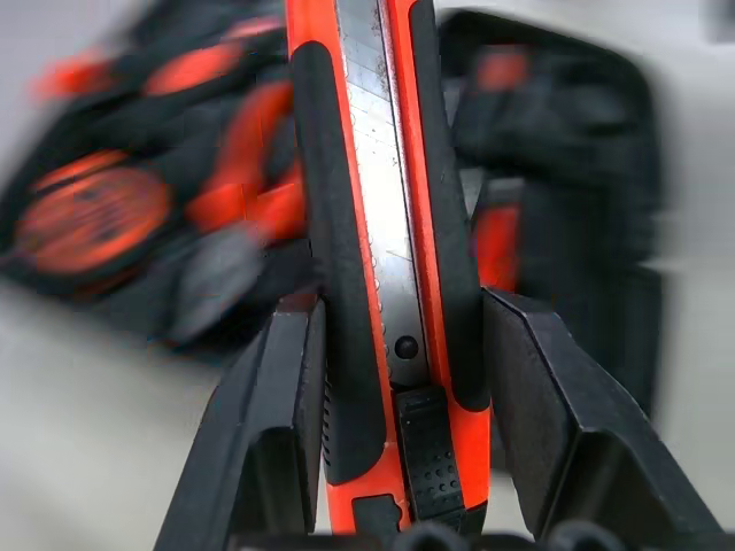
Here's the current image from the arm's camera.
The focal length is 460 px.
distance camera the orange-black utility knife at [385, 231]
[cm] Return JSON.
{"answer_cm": 10.1}
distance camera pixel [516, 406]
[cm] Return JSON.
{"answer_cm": 7.6}
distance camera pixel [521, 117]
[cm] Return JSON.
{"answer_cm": 24.6}
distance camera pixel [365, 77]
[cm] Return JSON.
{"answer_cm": 10.3}
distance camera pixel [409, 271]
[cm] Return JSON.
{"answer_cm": 10.0}
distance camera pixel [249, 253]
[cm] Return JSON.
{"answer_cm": 19.7}
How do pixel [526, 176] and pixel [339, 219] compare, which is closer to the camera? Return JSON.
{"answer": "pixel [339, 219]"}
